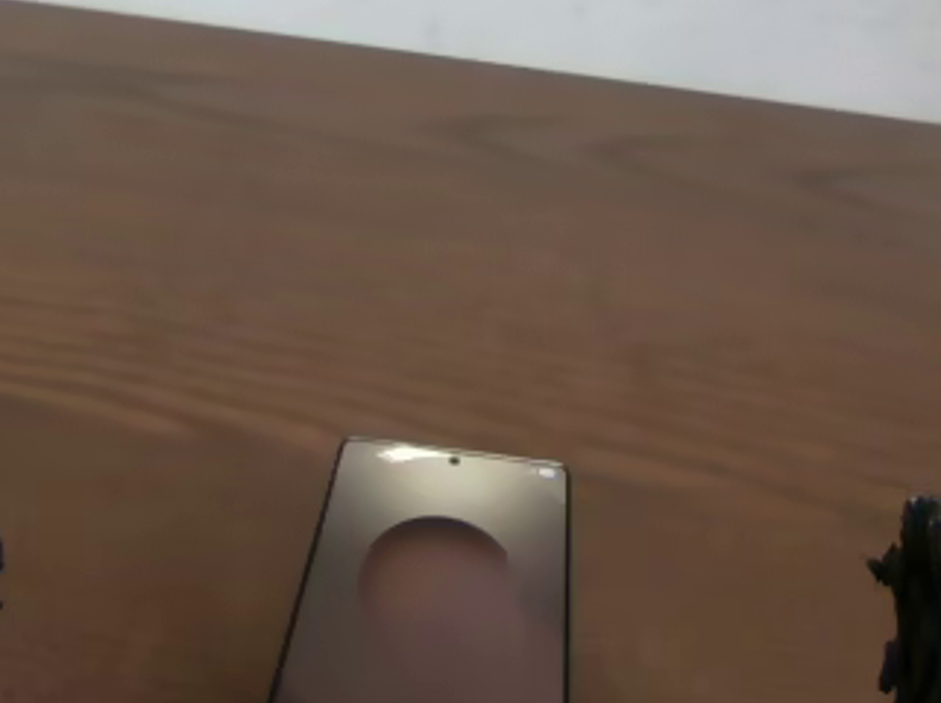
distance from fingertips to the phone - 0.197 m
